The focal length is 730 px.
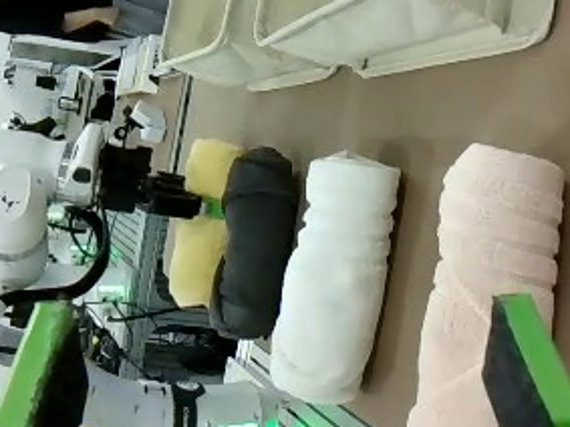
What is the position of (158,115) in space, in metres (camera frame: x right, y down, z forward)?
(-0.402, -0.304, 2.277)

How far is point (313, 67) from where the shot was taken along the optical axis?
78.3cm

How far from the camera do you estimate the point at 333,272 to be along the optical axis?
0.596 m

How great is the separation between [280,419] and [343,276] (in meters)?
0.564

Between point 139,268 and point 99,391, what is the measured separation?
1.136 metres

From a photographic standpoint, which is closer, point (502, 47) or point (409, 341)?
point (502, 47)

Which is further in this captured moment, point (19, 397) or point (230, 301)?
point (230, 301)

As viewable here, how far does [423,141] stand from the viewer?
614mm

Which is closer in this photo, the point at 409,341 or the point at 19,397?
the point at 19,397

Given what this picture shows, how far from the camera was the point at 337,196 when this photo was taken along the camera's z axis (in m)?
0.594

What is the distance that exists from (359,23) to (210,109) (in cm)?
68.0

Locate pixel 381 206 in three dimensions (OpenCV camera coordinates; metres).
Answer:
(0.080, -0.005, 0.602)

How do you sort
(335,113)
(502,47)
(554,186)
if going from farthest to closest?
1. (335,113)
2. (502,47)
3. (554,186)

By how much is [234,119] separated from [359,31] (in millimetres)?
537

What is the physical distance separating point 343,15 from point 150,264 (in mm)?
1742

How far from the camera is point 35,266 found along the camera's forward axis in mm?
912

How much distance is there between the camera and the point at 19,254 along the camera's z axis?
0.883 metres

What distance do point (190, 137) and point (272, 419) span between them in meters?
0.494

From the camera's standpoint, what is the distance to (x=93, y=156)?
2.905ft

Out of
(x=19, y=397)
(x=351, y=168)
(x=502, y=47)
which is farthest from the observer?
(x=351, y=168)

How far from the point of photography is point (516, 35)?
0.481 m

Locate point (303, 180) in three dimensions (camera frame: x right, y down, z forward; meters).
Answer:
(0.020, -0.037, 0.820)

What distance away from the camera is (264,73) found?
33.36 inches
